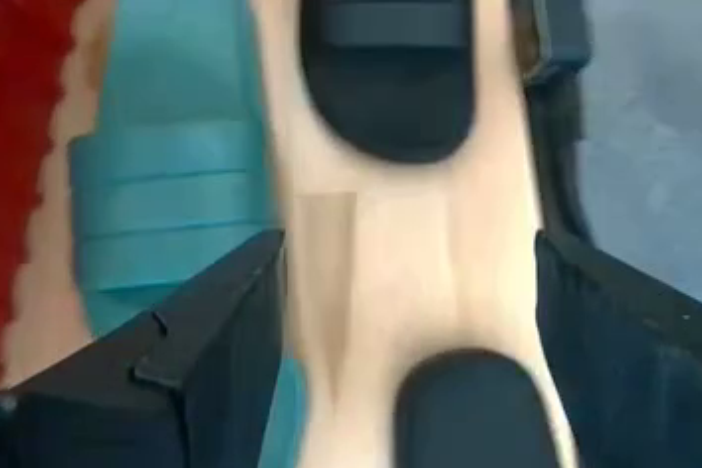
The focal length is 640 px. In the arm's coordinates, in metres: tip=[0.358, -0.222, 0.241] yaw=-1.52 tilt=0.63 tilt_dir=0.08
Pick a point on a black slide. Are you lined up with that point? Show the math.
Black slide: at (387, 6)
Spot straight below the gripper: (390, 313)
Gap right in the image ~ -0.001 m
Gap up in the image ~ 0.152 m
Image right, in the arm's axes = (cos(yaw), sin(yaw)) = (cos(-1.52), sin(-1.52)) = (0.051, -0.999)
Image up, in the arm's axes = (-sin(yaw), cos(yaw)) = (0.999, 0.051)
Move = gap right * image right + gap up * image up = -0.001 * (0.051, -0.999) + 0.152 * (0.999, 0.051) = (0.152, 0.009) m
Goal = tip + move = (0.358, -0.222) + (0.152, 0.009) = (0.510, -0.213) m
Length of the move = sqrt(0.152**2 + 0.009**2) = 0.152 m
Lined up (within 0.02 m)? 0.152 >= 0.02, so no
